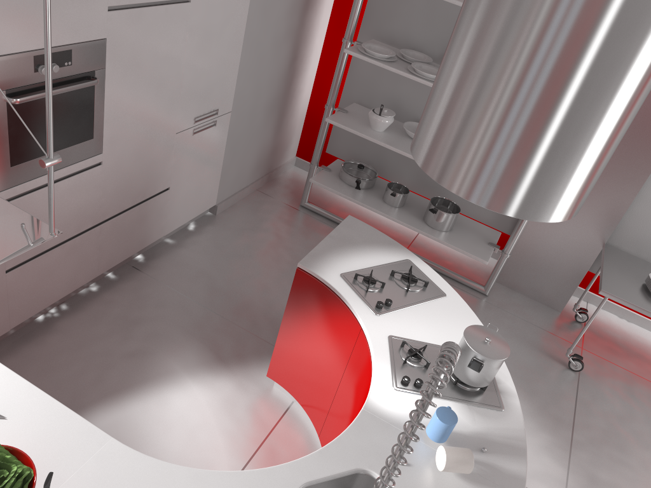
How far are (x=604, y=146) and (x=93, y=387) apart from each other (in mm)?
2528

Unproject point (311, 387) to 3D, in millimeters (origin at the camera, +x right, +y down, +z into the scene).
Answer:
(-72, 728, 2851)

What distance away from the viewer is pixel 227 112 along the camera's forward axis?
387 centimetres

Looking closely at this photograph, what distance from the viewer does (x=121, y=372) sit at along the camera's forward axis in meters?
2.96

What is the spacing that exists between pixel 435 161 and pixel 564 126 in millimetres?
413

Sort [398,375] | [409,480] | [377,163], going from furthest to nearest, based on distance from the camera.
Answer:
[377,163], [398,375], [409,480]

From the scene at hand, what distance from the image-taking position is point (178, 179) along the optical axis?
12.1 feet

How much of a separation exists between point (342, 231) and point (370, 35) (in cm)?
203

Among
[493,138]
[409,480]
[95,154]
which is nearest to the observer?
[493,138]

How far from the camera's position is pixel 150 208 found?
355 centimetres

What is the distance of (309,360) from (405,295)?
0.59 metres

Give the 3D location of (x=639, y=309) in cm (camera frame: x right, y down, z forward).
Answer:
(195, 41, 350)

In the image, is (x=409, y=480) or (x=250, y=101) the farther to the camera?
(x=250, y=101)

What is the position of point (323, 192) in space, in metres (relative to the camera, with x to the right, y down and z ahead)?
(-0.01, -0.46, 5.12)

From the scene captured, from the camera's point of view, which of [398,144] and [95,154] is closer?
[95,154]

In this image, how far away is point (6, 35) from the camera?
7.03ft

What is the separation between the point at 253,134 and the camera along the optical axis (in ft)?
14.4

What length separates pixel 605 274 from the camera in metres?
3.74

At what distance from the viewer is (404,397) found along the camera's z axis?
6.94 ft

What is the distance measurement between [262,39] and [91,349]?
2286 millimetres

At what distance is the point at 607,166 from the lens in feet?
12.8

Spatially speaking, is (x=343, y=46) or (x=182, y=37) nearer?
(x=182, y=37)

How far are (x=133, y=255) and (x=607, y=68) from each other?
3.02 m
